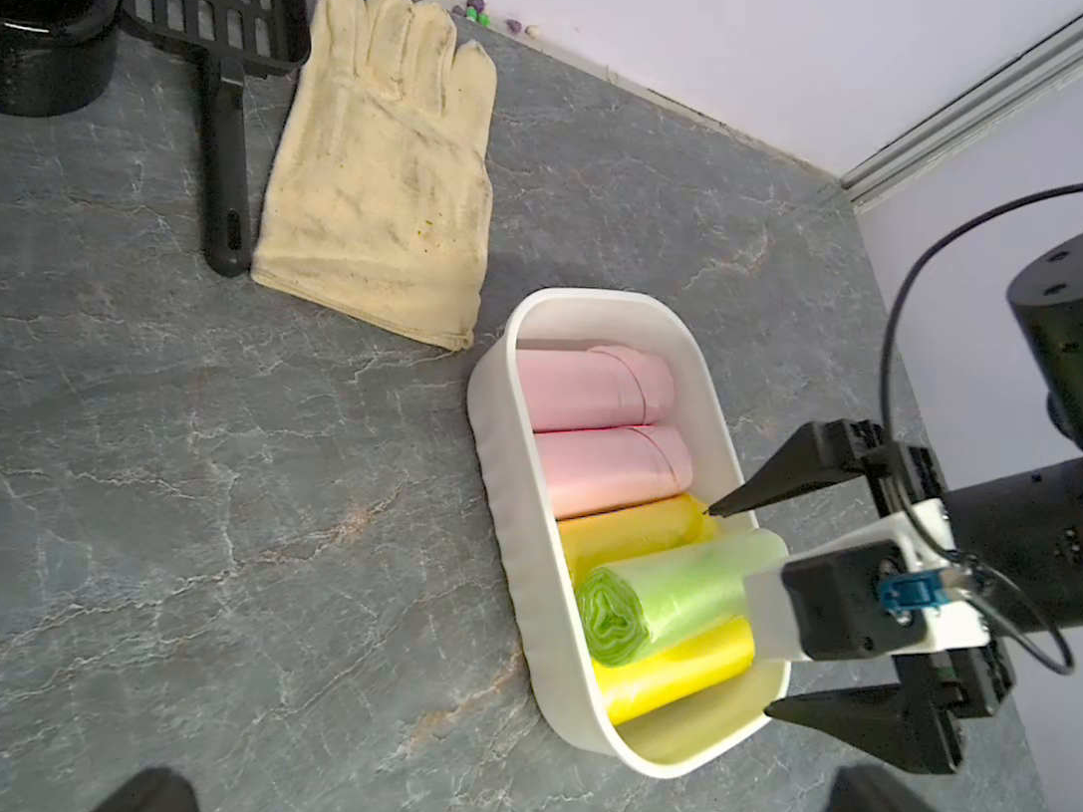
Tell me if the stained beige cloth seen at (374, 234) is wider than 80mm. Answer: yes
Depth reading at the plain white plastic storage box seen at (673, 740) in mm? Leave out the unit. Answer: 357
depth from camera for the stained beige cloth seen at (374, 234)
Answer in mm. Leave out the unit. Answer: 398
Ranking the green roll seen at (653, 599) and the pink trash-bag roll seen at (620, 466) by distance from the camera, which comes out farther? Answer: pink trash-bag roll
